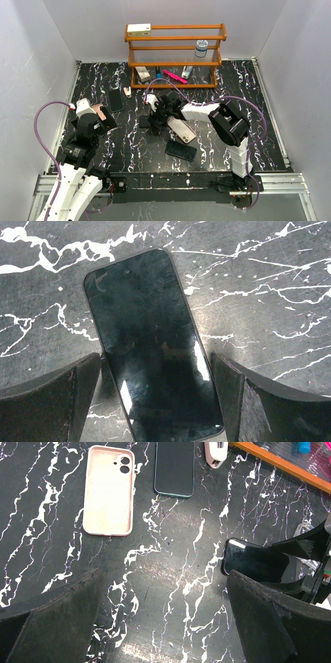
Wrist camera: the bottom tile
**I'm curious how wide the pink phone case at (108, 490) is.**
Approximately 0.079 m

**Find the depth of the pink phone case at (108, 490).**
Approximately 0.341 m

